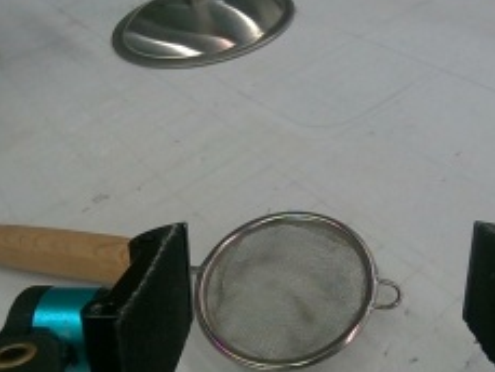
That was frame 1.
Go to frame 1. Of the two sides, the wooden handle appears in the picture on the left.
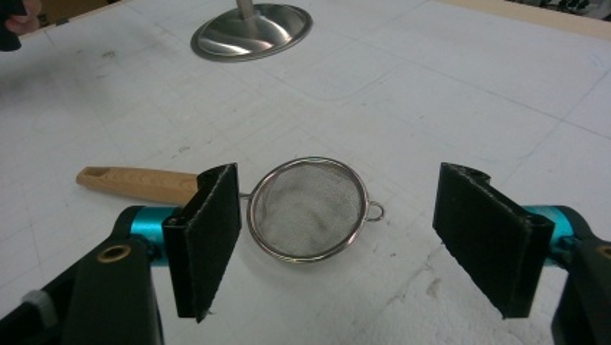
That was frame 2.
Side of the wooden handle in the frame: left.
